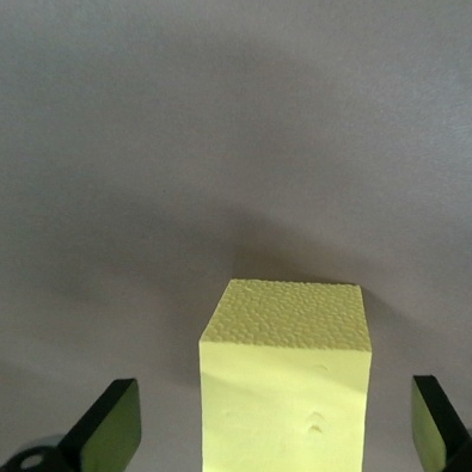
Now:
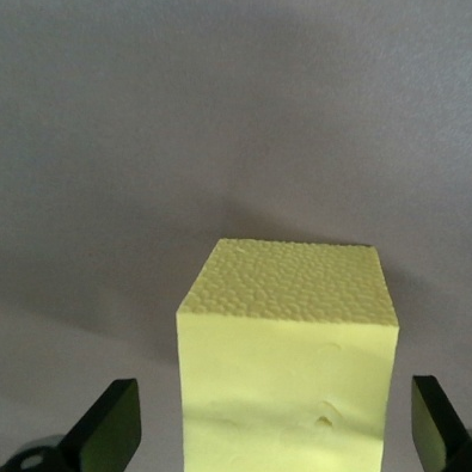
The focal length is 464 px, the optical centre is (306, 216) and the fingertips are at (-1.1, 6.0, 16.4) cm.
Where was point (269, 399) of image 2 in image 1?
[272, 411]
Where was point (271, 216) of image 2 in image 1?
[272, 254]
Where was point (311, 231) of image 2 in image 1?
[306, 270]
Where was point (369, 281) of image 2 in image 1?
[352, 315]
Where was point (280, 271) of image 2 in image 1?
[280, 307]
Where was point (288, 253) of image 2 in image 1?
[287, 292]
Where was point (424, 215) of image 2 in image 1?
[400, 259]
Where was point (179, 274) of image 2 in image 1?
[197, 307]
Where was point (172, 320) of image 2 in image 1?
[193, 346]
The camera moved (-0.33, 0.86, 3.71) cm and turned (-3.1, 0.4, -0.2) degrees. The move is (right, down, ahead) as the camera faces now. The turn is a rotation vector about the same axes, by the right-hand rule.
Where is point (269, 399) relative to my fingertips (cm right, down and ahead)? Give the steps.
Match in image 1: (272, 411)
Lens distortion: small
Corrected for the turn = (272, 411) rotated by (3.1, -0.4, 0.2) degrees = (269, 382)
Shift in y = 382 − 399 = -17 px
Pixels from centre = 382 − 216 = 166 px
Depth = (focal length × move down − pixels from centre × move ahead) ÷ shift = (464 × 0.86 − 166 × 3.71) ÷ (-17) = (399.04 − 615.86) ÷ (-17) = -216.82 ÷ (-17) = 12.8 cm
Right of the camera = (x − centre x) × depth ÷ focal length = (269 − 306) × 12.8 ÷ 464 = -1.0 cm
Down from the camera = (y − centre y) × depth ÷ focal length = (399 − 216) × 12.8 ÷ 464 = 5.0 cm
From the fingertips = (right, down, depth) − fingertips = (-1.0, 5.0, 12.8) − (-1.1, 6.0, 16.4) = (0.1, -1.0, -3.6) cm
Is that point where the fingertips would close? maybe
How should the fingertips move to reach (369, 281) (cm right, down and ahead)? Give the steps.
Match in image 1: (352, 315)
Lens distortion: small
Corrected for the turn = (352, 315) rotated by (3.1, -0.4, 0.2) degrees = (348, 289)
Shift in x = 348 − 369 = -21 px
Pixels from centre = 348 − 306 = 42 px
Depth = (focal length × move right − pixels from centre × move ahead) ÷ shift = (464 × (-0.33) − 42 × 3.71) ÷ (-21) = (-153.12 − 155.82) ÷ (-21) = -308.94 ÷ (-21) = 14.7 cm
Right of the camera = (x − centre x) × depth ÷ focal length = (369 − 306) × 14.7 ÷ 464 = 2.0 cm
Down from the camera = (y − centre y) × depth ÷ focal length = (281 − 216) × 14.7 ÷ 464 = 2.1 cm
From the fingertips = (right, down, depth) − fingertips = (2.0, 2.1, 14.7) − (-1.1, 6.0, 16.4) = (3.1, -3.9, -1.7) cm
Is that point where the fingertips would close? no
